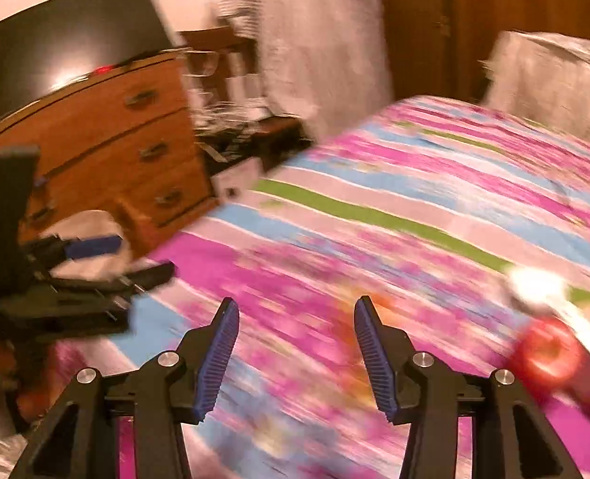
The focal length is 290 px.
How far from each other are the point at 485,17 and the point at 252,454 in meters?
2.141

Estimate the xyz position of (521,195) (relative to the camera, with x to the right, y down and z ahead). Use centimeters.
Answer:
(41.5, -7.8, 40.8)

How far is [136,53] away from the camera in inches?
32.64

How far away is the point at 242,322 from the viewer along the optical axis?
10.62 inches

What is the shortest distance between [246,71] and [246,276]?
55.25 inches

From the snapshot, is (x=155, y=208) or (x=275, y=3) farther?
(x=275, y=3)

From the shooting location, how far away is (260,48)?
1.209m

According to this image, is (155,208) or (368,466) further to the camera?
(155,208)

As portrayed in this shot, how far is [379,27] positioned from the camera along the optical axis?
70.45 inches

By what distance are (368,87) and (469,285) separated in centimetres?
168.3

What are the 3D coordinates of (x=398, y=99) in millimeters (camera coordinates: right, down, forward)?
(904, -1219, 2204)

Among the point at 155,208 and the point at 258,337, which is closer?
the point at 258,337

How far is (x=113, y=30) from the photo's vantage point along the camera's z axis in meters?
0.738

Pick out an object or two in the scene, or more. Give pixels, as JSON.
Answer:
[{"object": "white pillow", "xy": [579, 97]}]

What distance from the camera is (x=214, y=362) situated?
0.084 metres

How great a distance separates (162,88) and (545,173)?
1.099 m

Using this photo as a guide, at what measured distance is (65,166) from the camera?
2.047 feet

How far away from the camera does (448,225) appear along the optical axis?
36.6 cm
